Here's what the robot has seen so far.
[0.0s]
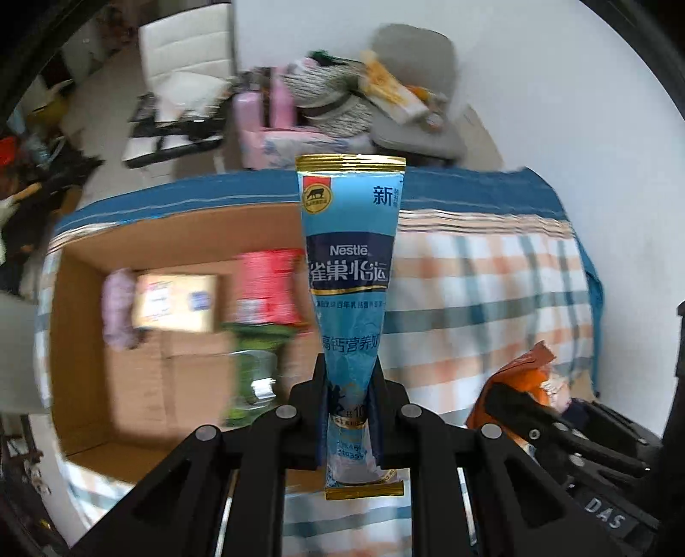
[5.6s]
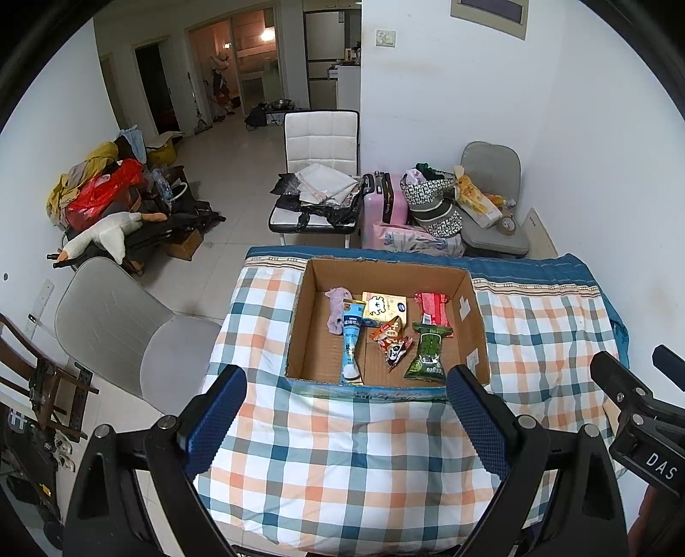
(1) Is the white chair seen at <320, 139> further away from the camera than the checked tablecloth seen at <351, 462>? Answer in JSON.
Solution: {"result": true}
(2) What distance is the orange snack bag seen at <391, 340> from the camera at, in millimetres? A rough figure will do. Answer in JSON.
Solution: {"result_mm": 484}
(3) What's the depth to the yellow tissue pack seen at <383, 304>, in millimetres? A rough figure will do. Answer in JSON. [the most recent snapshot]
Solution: {"result_mm": 528}
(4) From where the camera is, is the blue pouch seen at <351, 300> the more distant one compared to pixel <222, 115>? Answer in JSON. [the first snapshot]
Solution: {"result": false}
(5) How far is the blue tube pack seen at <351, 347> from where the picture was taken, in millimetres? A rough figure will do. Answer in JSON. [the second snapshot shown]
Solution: {"result_mm": 477}
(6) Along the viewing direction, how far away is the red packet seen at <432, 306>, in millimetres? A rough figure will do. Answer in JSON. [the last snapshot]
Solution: {"result_mm": 542}
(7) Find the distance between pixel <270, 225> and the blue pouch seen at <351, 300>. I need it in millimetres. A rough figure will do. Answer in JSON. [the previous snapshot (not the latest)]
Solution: {"result_mm": 195}
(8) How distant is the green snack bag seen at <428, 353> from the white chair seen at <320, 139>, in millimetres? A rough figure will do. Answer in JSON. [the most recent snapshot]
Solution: {"result_mm": 1227}
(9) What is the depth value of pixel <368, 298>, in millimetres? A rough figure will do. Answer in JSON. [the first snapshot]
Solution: {"result_mm": 85}
